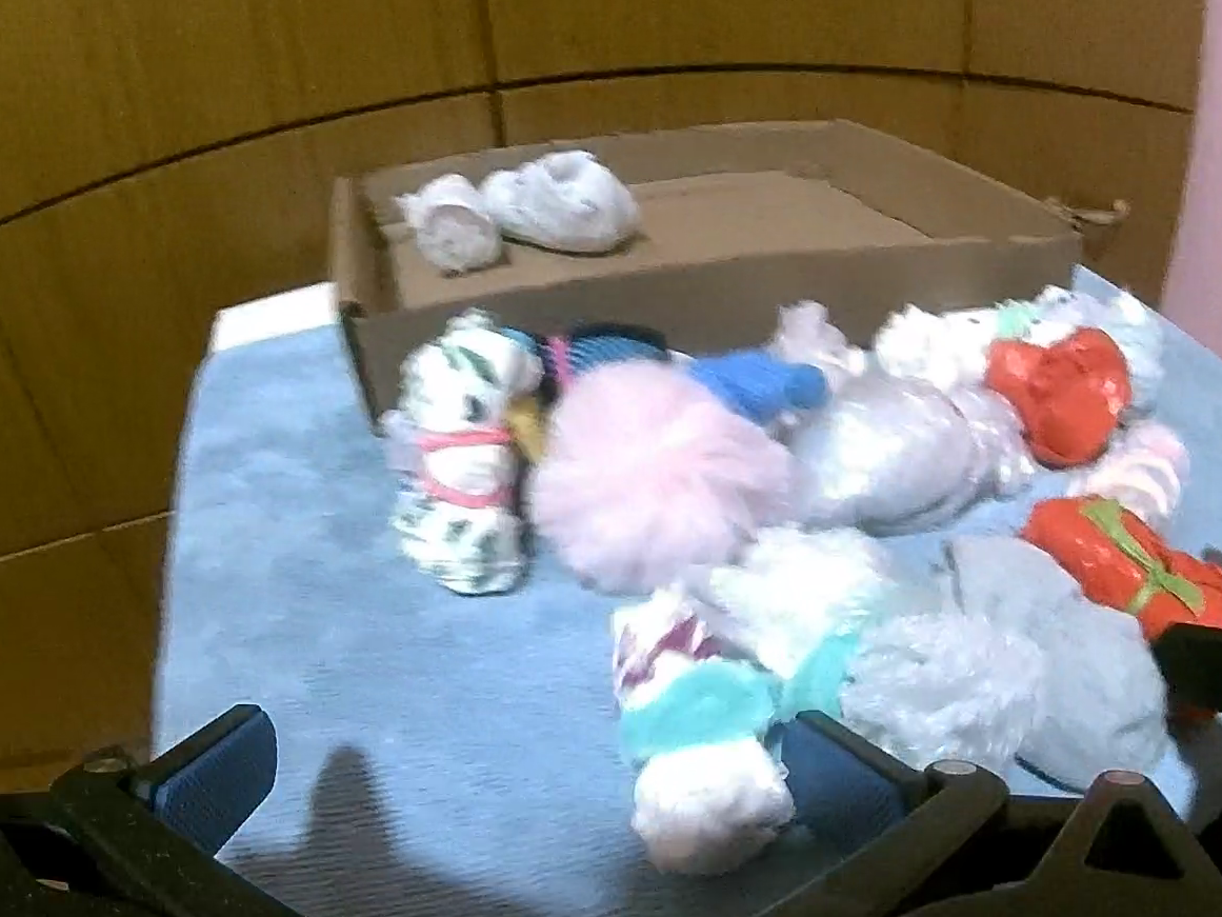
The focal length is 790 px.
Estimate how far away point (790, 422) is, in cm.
18.9
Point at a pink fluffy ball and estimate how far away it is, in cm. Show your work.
Location: (650, 483)
Opposite edges: (554, 409), (735, 554)
Size in pixels = sqrt((735 - 554)^2 + (554 - 409)^2) = 232 px
Real size ≈ 5.6 cm
Distance from the camera = focal length * real size / size in pixels = 790 * 5.6 / 232 = 19.1 cm
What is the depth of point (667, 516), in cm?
17.5
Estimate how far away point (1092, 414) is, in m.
0.19
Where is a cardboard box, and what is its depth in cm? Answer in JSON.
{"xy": [726, 270], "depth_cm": 22.6}
